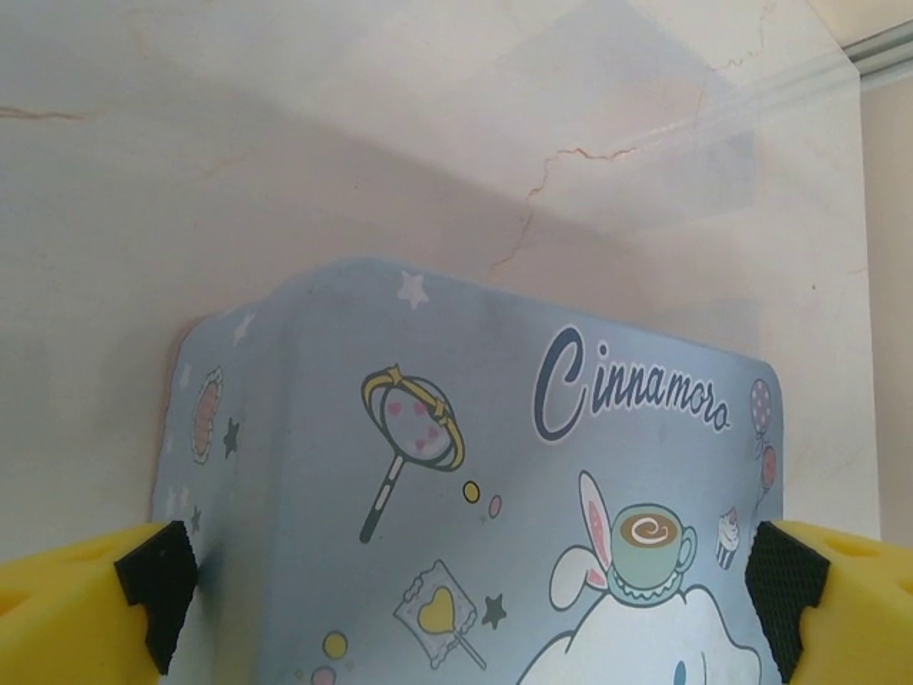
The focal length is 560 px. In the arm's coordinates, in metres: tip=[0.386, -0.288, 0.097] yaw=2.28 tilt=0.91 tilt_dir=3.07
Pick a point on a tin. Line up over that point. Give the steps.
Tin: at (471, 485)
Where the gripper would land: (467, 547)
Error right in the image ≈ 0.001 m
Error up in the image ≈ 0.010 m
Image right, in the arm's axes = (cos(yaw), sin(yaw)) = (cos(2.28), sin(2.28)) = (-0.651, 0.759)
Image up, in the arm's axes = (-sin(yaw), cos(yaw)) = (-0.759, -0.651)
Move = error right × image right + error up × image up = 0.001 × (-0.651, 0.759) + 0.010 × (-0.759, -0.651) = (-0.008, -0.006) m
Goal = tip + move = (0.386, -0.288) + (-0.008, -0.006) = (0.378, -0.294) m
Length of the move = √((-0.008)² + (-0.006)²) = 0.010 m
Lined up before moving (within 0.02 m)? 0.010 < 0.02, so yes
